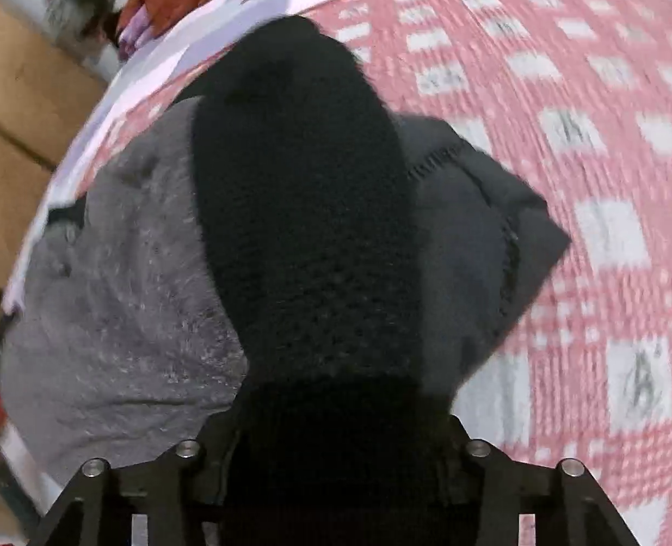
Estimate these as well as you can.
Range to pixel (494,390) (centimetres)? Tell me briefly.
Seen from the camera, pixel (494,390) lies at a depth of 12.6cm.
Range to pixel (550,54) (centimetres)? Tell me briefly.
Seen from the camera, pixel (550,54) lies at a depth of 18.9cm.
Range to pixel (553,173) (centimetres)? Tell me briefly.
Seen from the camera, pixel (553,173) lies at a depth of 15.2cm.
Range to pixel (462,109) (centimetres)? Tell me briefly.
Seen from the camera, pixel (462,109) lies at a depth of 19.9cm.
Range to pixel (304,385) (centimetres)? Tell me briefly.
Seen from the camera, pixel (304,385) lies at a depth of 7.7cm.
